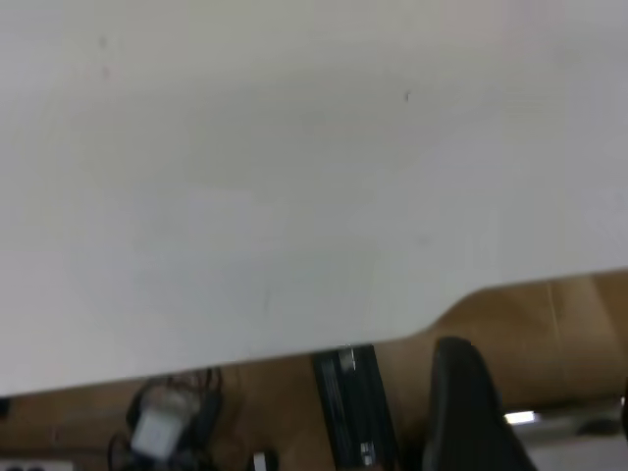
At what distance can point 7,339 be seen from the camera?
397mm

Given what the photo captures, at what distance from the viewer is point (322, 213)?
1.316ft

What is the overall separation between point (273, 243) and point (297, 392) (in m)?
0.95

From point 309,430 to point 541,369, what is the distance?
1.690ft

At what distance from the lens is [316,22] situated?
0.42 m

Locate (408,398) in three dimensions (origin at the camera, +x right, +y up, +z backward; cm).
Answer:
(18.7, -33.3, -128.4)

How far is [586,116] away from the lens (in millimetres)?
403

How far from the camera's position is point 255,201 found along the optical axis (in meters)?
0.40

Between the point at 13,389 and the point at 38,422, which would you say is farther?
the point at 38,422

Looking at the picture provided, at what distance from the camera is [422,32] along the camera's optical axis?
0.42 m

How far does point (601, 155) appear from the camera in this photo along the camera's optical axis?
0.40m

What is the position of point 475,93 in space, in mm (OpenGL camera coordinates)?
(105, 101, -409)

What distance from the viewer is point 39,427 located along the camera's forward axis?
133.7 cm

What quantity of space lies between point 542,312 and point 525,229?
1.00 metres

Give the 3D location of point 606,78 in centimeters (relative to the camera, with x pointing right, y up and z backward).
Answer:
(19.2, 11.0, -40.7)

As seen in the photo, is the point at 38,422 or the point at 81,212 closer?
the point at 81,212

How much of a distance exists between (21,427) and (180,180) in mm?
1178

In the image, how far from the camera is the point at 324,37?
419 mm

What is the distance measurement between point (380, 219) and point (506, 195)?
84 millimetres

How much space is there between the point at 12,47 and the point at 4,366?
221 millimetres
